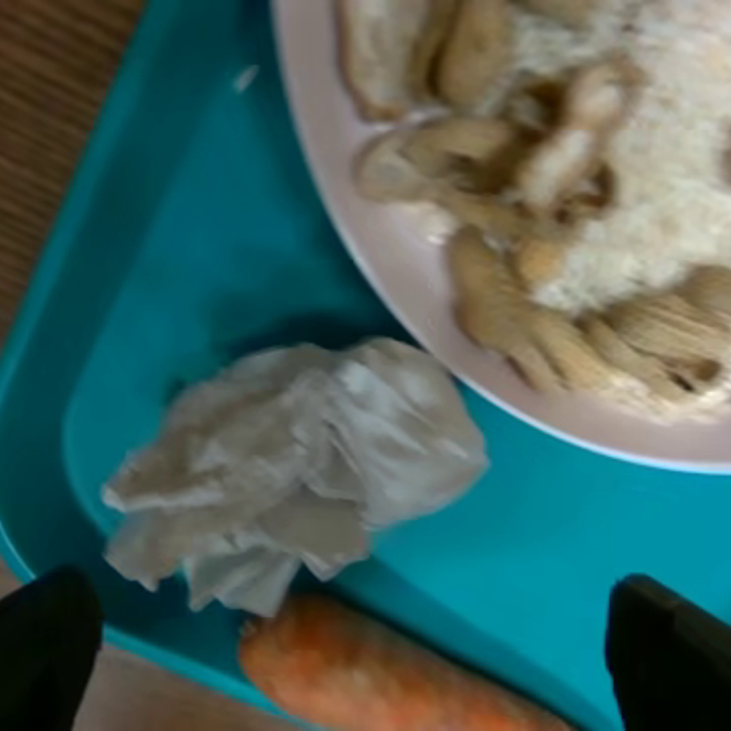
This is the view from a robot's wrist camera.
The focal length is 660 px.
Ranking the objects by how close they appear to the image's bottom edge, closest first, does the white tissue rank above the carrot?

no

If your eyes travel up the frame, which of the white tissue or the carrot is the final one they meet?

the white tissue

